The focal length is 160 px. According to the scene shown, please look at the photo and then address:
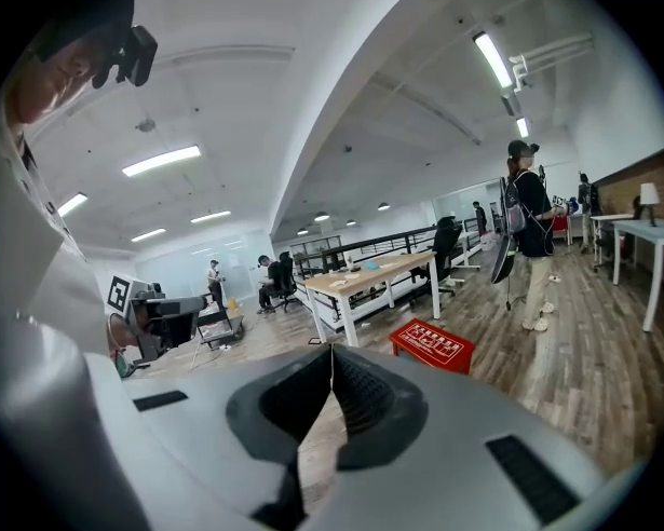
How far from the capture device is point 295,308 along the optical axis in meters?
3.334

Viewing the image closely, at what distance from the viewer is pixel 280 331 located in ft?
7.618

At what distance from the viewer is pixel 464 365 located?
477 mm

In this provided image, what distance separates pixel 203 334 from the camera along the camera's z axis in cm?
205.2

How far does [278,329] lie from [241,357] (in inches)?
29.56

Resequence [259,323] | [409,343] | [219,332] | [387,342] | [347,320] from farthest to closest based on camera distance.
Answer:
[259,323]
[219,332]
[387,342]
[347,320]
[409,343]

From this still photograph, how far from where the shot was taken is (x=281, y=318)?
9.386 ft

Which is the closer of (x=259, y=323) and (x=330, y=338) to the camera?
(x=330, y=338)

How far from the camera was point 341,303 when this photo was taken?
104.9cm

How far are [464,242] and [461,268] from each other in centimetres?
60.8

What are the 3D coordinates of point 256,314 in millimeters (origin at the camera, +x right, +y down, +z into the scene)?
(-1697, 1102, 3405)

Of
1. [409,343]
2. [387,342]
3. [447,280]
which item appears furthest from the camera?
[447,280]

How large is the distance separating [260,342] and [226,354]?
51.3 centimetres

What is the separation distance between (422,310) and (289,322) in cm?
203.6

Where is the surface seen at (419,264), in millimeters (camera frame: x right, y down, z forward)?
(813, -6, 1412)

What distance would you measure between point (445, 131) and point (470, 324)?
447.8 cm

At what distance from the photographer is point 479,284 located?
2011 mm

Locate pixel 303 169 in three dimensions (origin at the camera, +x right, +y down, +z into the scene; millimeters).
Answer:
(-384, -1303, 2029)

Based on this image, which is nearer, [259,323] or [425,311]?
[425,311]

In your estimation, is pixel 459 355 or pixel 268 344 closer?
pixel 459 355

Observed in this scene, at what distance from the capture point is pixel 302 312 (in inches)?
116.38

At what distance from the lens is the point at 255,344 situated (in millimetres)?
2026

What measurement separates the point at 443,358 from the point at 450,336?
136 mm
